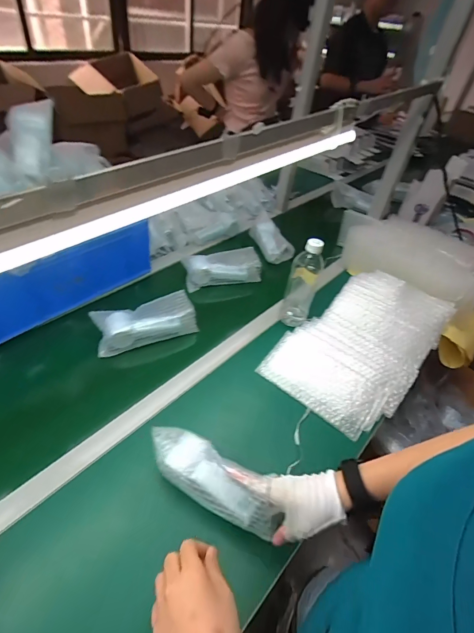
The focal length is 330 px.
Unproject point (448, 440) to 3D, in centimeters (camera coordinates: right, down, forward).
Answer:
(24.5, 14.3, 40.3)

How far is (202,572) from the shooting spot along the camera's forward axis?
32.2cm

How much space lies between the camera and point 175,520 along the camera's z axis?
0.530m

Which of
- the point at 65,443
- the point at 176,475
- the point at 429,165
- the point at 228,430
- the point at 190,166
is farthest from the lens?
the point at 429,165

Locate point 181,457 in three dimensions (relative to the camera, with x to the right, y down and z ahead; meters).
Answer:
(-0.082, 0.204, 0.493)

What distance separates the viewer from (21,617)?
0.416 meters

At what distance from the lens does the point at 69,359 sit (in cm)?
84.6

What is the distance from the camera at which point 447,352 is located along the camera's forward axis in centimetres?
82.5

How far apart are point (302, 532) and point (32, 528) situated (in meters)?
0.375

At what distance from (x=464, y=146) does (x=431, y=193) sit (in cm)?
138.6

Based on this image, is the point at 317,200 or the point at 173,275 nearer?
the point at 173,275

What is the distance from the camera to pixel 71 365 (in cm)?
84.8

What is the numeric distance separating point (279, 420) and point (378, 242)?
1.820 ft

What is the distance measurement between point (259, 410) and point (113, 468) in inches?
10.61

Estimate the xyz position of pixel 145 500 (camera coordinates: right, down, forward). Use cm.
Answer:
(-14.5, 28.9, 53.6)

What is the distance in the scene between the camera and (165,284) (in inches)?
35.56

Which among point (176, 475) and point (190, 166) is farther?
point (176, 475)

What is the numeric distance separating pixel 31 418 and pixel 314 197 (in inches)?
50.71

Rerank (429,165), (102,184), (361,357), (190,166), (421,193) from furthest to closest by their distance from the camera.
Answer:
(429,165) > (421,193) > (361,357) > (190,166) > (102,184)

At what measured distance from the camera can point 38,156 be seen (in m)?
0.620

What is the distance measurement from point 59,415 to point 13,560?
403 mm

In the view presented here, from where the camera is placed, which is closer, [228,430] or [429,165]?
[228,430]

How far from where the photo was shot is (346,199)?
130.2cm
